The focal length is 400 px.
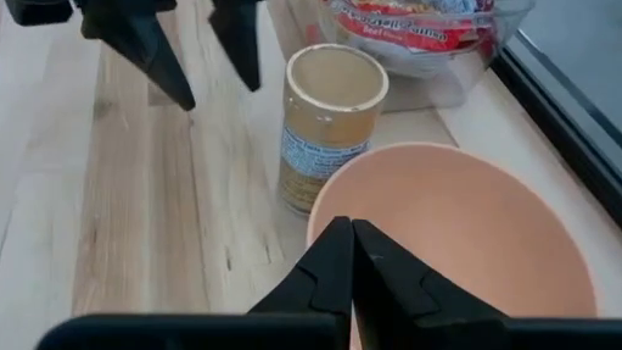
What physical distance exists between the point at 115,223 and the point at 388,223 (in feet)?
0.61

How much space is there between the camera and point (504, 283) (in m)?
0.24

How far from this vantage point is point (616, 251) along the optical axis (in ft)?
1.00

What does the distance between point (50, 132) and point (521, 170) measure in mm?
396

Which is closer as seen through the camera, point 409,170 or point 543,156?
point 409,170

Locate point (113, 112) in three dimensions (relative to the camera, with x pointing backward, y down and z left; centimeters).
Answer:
(-33.5, -5.3, 16.7)

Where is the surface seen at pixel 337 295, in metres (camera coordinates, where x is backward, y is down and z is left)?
(-0.064, 0.019, -0.004)

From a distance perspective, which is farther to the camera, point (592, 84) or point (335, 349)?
point (592, 84)

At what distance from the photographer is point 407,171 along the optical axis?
251mm

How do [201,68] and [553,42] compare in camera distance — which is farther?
[553,42]

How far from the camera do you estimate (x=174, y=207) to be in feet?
0.94

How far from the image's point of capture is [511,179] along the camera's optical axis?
9.35 inches

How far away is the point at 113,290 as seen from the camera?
0.803 ft

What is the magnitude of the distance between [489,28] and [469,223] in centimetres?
17.1

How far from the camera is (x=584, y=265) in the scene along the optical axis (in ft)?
0.67

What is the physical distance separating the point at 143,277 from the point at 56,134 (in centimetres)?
15.0

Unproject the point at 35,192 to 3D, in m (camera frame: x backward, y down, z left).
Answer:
(-0.281, 0.012, 0.195)

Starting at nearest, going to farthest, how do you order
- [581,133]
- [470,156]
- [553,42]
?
[470,156], [581,133], [553,42]

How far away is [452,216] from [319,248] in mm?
203

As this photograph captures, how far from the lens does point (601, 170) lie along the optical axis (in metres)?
0.33

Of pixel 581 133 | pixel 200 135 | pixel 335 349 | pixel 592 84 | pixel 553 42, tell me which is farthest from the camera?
pixel 553 42

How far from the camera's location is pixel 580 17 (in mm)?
2428

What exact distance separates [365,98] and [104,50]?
0.29 metres
